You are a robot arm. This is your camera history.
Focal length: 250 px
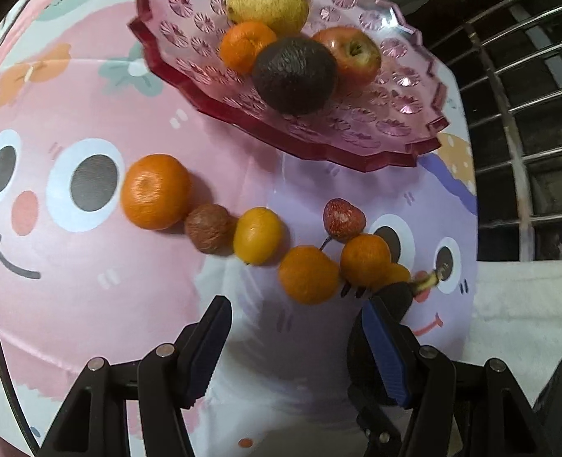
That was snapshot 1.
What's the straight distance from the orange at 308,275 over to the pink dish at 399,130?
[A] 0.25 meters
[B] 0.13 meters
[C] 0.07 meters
B
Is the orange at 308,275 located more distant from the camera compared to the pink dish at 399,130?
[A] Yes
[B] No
B
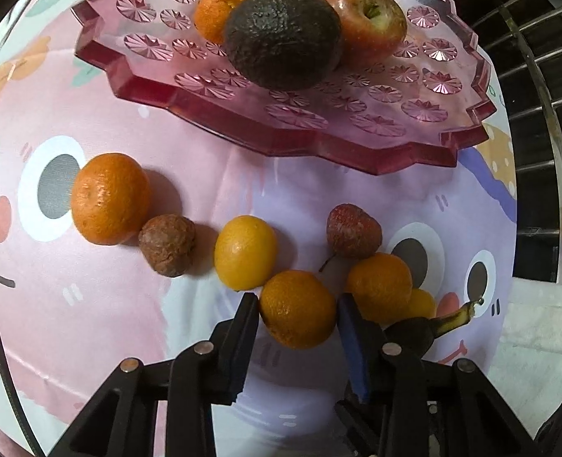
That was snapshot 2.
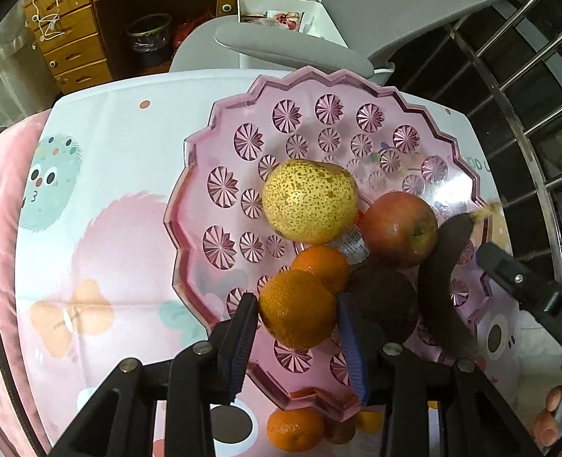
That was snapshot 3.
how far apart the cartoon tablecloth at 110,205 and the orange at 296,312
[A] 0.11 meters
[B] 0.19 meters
B
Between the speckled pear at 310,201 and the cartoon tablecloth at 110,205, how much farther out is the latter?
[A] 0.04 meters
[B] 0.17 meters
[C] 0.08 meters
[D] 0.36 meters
A
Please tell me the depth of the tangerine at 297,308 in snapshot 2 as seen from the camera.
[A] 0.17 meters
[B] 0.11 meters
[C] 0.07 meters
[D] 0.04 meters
B
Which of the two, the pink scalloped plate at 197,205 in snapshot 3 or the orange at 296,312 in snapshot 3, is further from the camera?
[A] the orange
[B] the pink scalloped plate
B
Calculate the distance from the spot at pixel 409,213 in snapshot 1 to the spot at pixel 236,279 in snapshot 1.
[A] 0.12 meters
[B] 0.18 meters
B
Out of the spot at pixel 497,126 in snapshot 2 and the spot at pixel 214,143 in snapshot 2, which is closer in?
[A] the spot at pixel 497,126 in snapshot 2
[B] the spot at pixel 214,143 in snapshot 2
B
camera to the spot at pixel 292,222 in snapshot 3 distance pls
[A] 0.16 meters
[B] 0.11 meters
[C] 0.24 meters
A
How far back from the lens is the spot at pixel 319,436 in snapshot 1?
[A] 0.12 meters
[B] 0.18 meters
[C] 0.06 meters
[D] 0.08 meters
B
